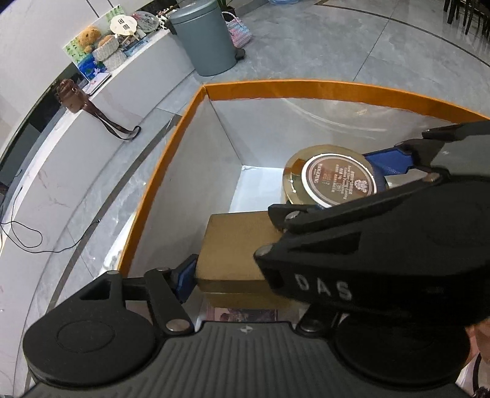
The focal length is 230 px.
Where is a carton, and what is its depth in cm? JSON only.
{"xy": [236, 245], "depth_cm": 12.9}
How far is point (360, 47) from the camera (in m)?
0.921
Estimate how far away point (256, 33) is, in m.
1.195
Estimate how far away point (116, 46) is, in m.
0.790
